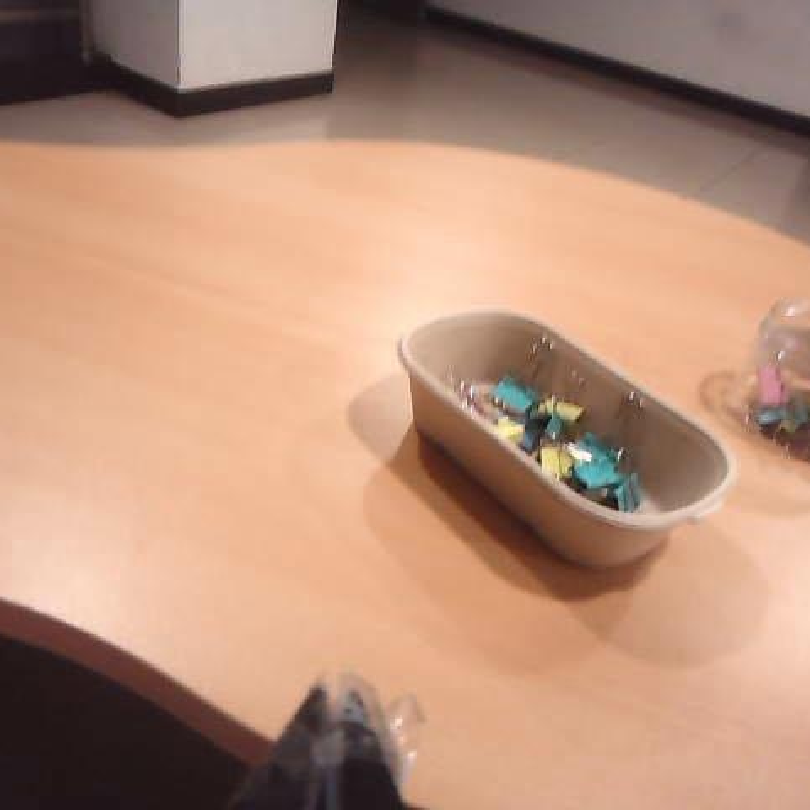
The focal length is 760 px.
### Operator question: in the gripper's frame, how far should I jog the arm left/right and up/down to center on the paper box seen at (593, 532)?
right: 9.3 cm, then down: 13.9 cm

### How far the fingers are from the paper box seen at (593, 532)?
approx. 27.2 cm

